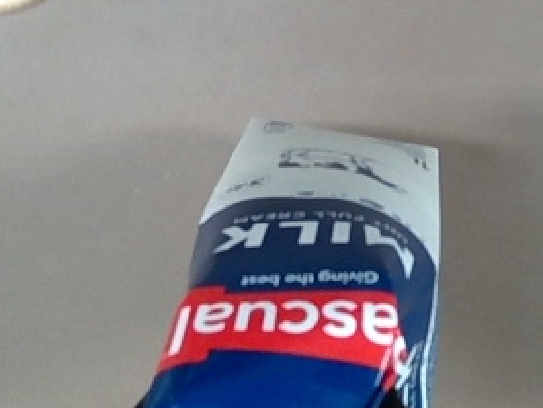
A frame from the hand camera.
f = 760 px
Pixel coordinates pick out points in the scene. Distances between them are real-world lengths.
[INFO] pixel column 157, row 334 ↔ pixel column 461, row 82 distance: 203 millimetres.
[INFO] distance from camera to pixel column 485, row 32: 359 millimetres.
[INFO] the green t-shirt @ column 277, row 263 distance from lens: Not in frame.
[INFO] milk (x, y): column 299, row 328
